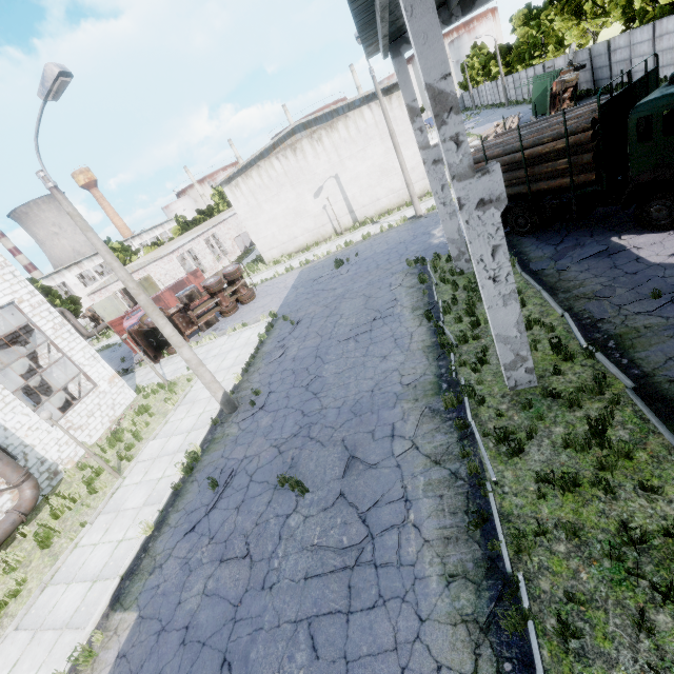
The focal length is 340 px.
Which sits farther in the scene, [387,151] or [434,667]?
[387,151]

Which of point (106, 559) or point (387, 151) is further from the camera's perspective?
point (387, 151)

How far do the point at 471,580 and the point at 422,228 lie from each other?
19153mm

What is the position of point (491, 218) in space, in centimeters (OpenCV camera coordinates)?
(270, -208, 591)

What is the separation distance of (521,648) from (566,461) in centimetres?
298

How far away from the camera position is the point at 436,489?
6691 mm

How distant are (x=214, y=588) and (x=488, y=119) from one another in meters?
61.9

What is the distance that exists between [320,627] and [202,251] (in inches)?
1595

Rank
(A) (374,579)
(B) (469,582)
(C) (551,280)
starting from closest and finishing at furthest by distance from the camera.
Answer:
(B) (469,582) → (A) (374,579) → (C) (551,280)

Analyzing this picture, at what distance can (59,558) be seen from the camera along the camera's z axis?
10.1m

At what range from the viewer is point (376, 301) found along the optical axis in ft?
49.5

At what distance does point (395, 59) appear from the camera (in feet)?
33.8

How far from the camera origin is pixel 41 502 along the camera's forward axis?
44.2 ft

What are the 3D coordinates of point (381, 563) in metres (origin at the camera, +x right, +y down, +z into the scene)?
(0.79, 4.02, 5.97)

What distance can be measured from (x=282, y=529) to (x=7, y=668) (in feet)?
23.3

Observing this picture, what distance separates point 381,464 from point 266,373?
7588 mm

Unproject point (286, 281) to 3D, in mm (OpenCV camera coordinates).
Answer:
(-3662, -4048, 24672)

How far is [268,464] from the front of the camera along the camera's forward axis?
9.43m

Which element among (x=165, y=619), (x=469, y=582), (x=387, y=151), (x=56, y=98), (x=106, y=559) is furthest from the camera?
(x=387, y=151)

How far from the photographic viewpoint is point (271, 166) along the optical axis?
90.8ft

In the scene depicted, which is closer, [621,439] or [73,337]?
[621,439]

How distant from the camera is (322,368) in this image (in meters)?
12.4

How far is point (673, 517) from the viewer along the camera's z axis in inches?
182
